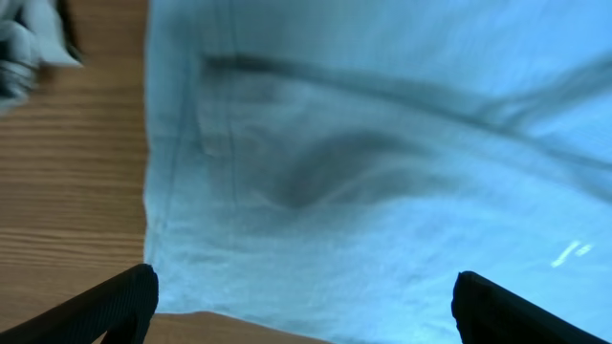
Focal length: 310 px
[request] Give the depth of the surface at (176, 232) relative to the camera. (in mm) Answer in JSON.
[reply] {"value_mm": 220}
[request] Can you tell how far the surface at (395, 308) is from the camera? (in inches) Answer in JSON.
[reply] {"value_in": 9.2}
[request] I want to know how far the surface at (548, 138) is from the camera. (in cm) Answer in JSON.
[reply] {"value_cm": 16.3}
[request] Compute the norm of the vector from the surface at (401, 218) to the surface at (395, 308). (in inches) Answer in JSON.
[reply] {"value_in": 3.3}
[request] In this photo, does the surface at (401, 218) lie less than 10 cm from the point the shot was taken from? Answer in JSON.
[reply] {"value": false}
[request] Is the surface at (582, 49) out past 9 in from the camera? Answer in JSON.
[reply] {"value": false}
